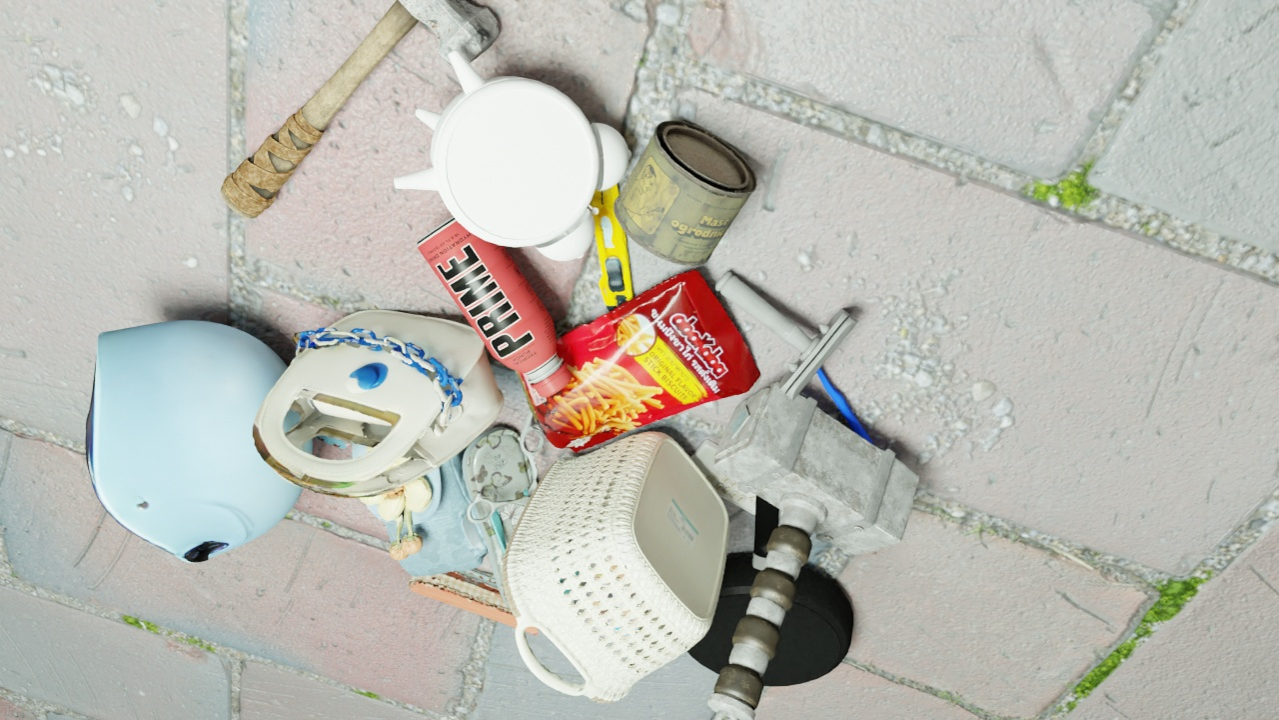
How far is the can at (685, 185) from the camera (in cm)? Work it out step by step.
Endpoints: (716, 136), (646, 250)
Physical size ≈ 10.5 cm
Apparent size = √((716 - 646)² + (250 - 136)²) = 134 px
Focal length ≈ 920 px
Depth = focal length · physical size / apparent size = 920 · 10.5 / 134 = 72.1 cm
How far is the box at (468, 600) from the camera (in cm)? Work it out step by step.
Endpoints: (409, 581), (514, 619)
Physical size ≈ 13.4 cm
Apparent size = √((514 - 409)² + (619 - 581)²) = 112 px
Depth = focal length · physical size / apparent size = 920 · 13.4 / 112 = 110.1 cm
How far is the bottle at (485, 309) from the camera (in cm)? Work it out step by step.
Endpoints: (444, 223), (559, 390)
Physical size ≈ 17.9 cm
Apparent size = √((559 - 444)² + (390 - 223)²) = 203 px
Depth = focal length · physical size / apparent size = 920 · 17.9 / 203 = 81.1 cm
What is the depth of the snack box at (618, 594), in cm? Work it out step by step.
Endpoints: (614, 534), (614, 654)
Physical size ≈ 13.7 cm
Apparent size = 654 - 534 = 120 px
Depth = focal length · physical size / apparent size = 920 · 13.7 / 120 = 105.0 cm
